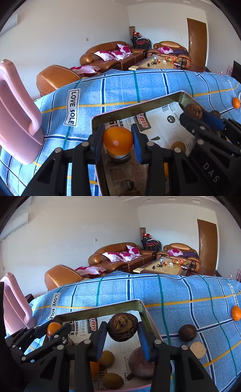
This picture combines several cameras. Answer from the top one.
<question>I want to know how far pixel (157, 96) is from the metal tray @ (135, 106). Use a full sentence.</question>
<answer>The distance from pixel (157, 96) to the metal tray @ (135, 106) is 7.9 cm.</answer>
<question>I want to know how far pixel (105, 174) is from pixel (54, 64). Use a full sentence.</question>
<answer>The distance from pixel (105, 174) to pixel (54, 64) is 220.2 cm.</answer>
<question>I want to know how far pixel (137, 161) is from pixel (108, 30). Use a full sentence.</question>
<answer>The distance from pixel (137, 161) to pixel (108, 30) is 336.2 cm.</answer>
<question>I want to know how far pixel (60, 150) is from pixel (92, 28). Use a full sentence.</question>
<answer>The distance from pixel (60, 150) to pixel (92, 28) is 290.3 cm.</answer>
<question>Which one is closer to the lens, the metal tray @ (135, 106) or pixel (60, 150), in this image? Use a full sentence.</question>
<answer>In this photo, of the metal tray @ (135, 106) and pixel (60, 150), the one closer to the camera is pixel (60, 150).</answer>
<question>Relative to the camera, is pixel (92, 28) nearer than pixel (108, 30)?</question>
<answer>Yes.</answer>
<question>I need to know: is pixel (137, 161) over 5 cm from the camera?</question>
<answer>Yes.</answer>
